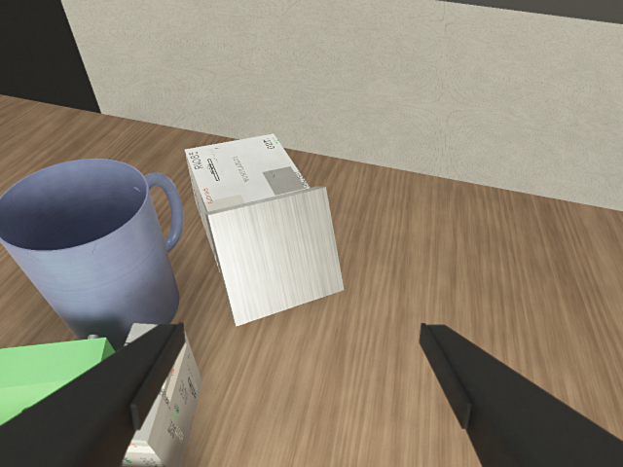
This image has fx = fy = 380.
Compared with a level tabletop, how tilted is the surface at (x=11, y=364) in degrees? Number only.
0

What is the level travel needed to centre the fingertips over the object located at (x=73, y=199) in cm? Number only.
18.9

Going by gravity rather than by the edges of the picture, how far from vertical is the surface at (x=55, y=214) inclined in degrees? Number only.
1

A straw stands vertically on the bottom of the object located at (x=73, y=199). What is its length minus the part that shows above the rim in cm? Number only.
11.6

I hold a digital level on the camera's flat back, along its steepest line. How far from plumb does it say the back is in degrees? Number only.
45

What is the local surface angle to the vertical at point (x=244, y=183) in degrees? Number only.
90

